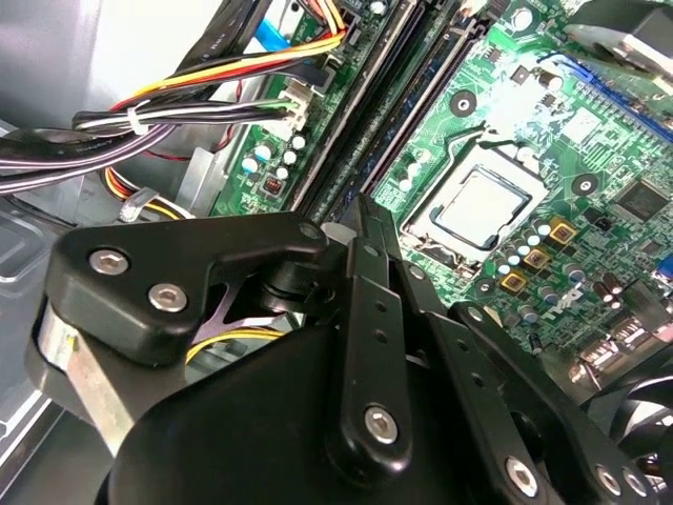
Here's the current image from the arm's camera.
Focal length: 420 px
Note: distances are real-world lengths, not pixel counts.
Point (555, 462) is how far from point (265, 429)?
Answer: Around 2.6 inches.
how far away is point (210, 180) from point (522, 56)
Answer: Around 6.4 inches.
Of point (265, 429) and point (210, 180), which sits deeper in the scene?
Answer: Point (210, 180).
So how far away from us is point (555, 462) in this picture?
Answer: Around 3.5 inches.
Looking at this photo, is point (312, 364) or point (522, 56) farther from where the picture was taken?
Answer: Point (522, 56).
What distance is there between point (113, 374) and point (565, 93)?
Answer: Around 7.9 inches.
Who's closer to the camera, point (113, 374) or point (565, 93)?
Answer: Point (113, 374).
